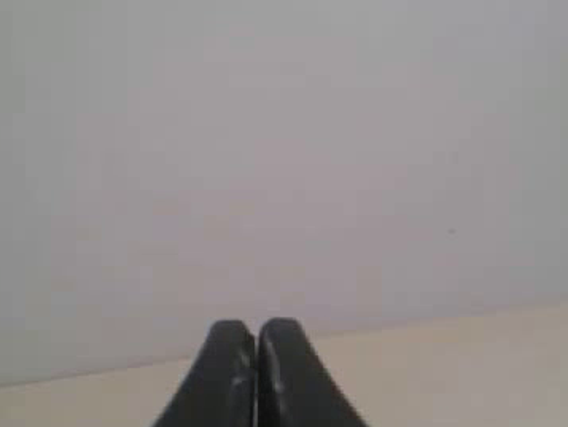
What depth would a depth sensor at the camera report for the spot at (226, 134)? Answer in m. Looking through the camera, the spot at (226, 134) is about 0.656 m away.
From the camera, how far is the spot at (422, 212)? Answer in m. From the viewpoint of this photo, the spot at (422, 212) is 0.671 m away.
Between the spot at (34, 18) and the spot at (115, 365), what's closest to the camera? Comparing how far the spot at (34, 18) and the spot at (115, 365) are from the camera, the nearer is the spot at (34, 18).
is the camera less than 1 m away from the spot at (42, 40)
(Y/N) Y
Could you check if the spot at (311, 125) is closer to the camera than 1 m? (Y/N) Y
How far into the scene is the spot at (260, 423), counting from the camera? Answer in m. The estimated depth of the spot at (260, 423) from the camera is 0.110 m.
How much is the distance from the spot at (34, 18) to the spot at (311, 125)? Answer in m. Between the spot at (34, 18) and the spot at (311, 125), the distance is 0.245 m.
